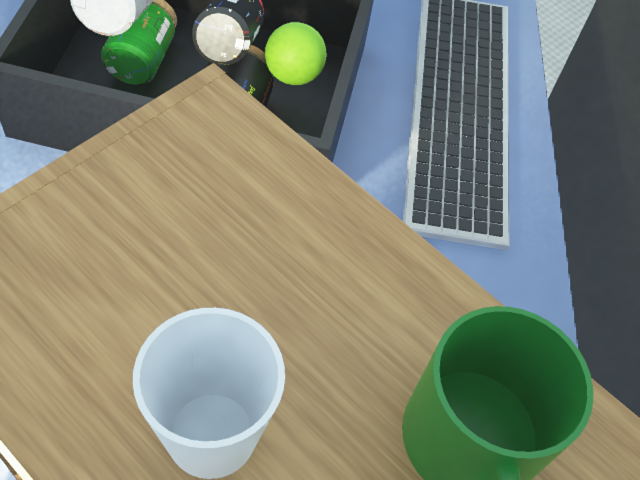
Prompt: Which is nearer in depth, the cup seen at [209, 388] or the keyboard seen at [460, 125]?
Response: the cup

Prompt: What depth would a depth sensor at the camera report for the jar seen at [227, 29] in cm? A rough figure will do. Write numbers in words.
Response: eighty-nine centimetres

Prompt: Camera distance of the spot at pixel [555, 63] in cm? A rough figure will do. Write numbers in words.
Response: two hundred thirty-one centimetres

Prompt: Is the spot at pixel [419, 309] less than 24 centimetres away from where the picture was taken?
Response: nope

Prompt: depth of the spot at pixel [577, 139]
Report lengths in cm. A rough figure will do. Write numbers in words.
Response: one hundred thirty-seven centimetres

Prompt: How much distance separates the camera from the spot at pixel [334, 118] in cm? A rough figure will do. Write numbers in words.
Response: ninety centimetres

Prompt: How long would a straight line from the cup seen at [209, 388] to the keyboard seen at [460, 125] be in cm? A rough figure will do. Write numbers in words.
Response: seventy-one centimetres

